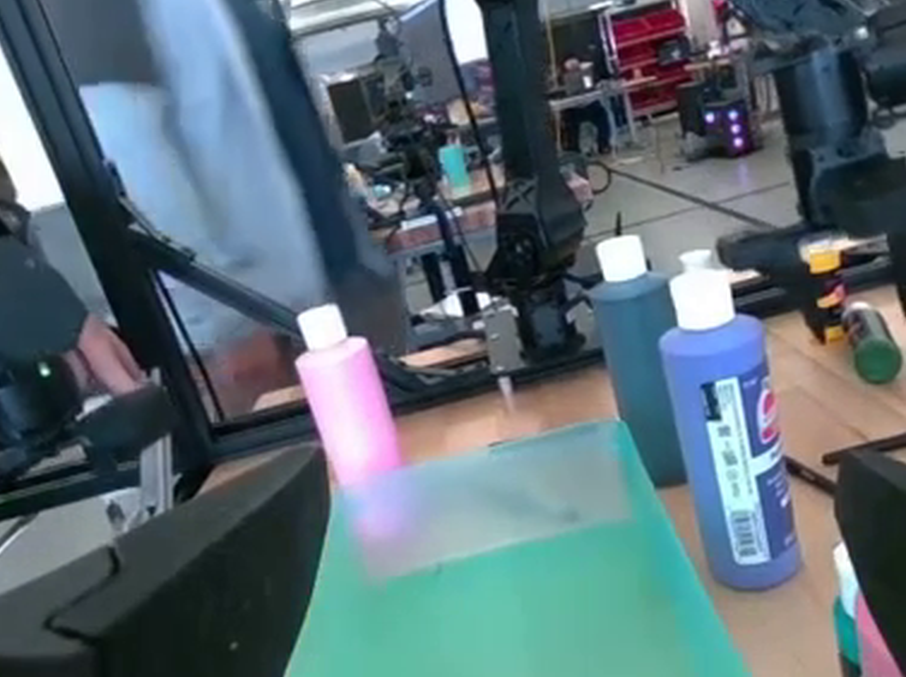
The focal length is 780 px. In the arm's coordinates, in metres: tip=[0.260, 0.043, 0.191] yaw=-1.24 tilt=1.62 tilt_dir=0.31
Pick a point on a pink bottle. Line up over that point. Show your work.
Pink bottle: at (337, 368)
Going straight down, the gripper lands: below the picture
Offset right in the picture: about -0.151 m
Offset up in the picture: about 0.375 m
Picture right, in the arm's axes = (cos(yaw), sin(yaw)) = (cos(-1.24), sin(-1.24)) = (0.325, -0.946)
Picture up, in the arm's axes = (-sin(yaw), cos(yaw)) = (0.946, 0.325)
Move = offset right * picture right + offset up * picture up = -0.151 * (0.325, -0.946) + 0.375 * (0.946, 0.325) = (0.306, 0.265) m
New position = tip + move = (0.260, 0.043) + (0.306, 0.265) = (0.566, 0.308) m
Distance to move = sqrt(0.306^2 + 0.265^2) = 0.405 m
Already lined up (within 0.02 m)? 0.405 >= 0.02, so no
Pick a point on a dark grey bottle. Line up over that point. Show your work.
Dark grey bottle: at (630, 296)
Going straight down, the gripper lands: below the picture
Offset right in the picture: about 0.039 m
Offset up in the picture: about 0.361 m
Picture right, in the arm's axes = (cos(yaw), sin(yaw)) = (cos(-1.24), sin(-1.24)) = (0.325, -0.946)
Picture up, in the arm's axes = (-sin(yaw), cos(yaw)) = (0.946, 0.325)
Move = offset right * picture right + offset up * picture up = 0.039 * (0.325, -0.946) + 0.361 * (0.946, 0.325) = (0.354, 0.080) m
New position = tip + move = (0.260, 0.043) + (0.354, 0.080) = (0.614, 0.123) m
Distance to move = sqrt(0.354^2 + 0.080^2) = 0.363 m
Already lined up (within 0.02 m)? 0.363 >= 0.02, so no
